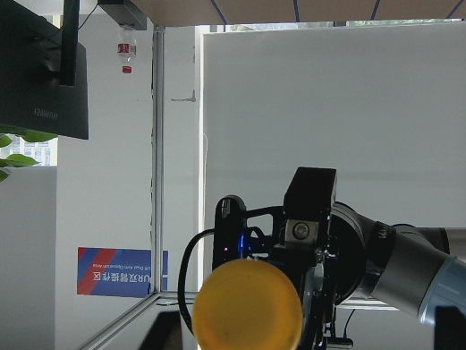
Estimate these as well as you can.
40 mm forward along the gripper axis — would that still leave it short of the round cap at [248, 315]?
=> nope
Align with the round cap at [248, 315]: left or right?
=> left
